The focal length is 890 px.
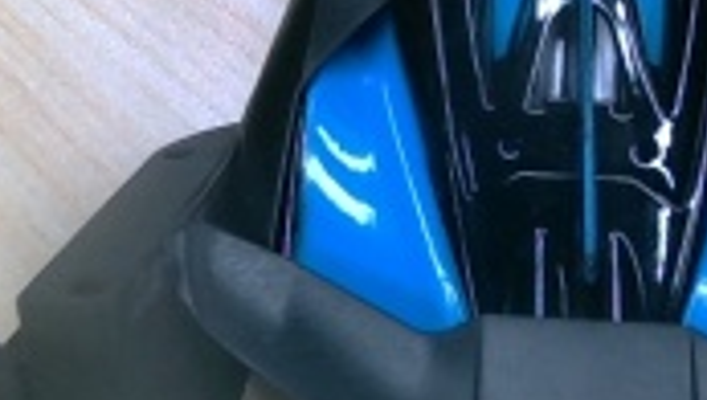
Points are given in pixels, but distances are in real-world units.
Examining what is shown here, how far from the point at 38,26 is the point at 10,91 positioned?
1.1 cm

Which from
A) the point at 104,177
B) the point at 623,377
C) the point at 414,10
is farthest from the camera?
the point at 104,177

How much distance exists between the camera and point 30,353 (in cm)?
6.7

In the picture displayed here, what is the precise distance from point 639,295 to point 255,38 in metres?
0.077

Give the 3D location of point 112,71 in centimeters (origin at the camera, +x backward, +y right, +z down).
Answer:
(-12.7, -3.3, -1.8)

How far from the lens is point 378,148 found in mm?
74

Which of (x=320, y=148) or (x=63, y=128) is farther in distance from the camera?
(x=63, y=128)

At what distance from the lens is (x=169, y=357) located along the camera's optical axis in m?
0.073

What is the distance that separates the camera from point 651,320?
2.57 inches

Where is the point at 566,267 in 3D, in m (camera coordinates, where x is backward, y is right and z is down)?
(-0.068, 0.016, 0.005)

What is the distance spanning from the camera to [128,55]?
5.04 inches

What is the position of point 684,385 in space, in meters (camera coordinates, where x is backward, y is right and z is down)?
(-0.057, 0.022, 0.012)

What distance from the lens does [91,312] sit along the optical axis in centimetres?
6.6

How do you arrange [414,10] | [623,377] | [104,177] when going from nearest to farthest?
[623,377] → [414,10] → [104,177]

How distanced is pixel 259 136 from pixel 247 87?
48 mm

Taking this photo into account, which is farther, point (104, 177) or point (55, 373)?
point (104, 177)

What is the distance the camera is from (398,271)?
2.75 inches

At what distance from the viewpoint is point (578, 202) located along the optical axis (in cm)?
6.9

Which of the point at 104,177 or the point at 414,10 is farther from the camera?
the point at 104,177

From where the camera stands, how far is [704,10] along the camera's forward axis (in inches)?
2.87
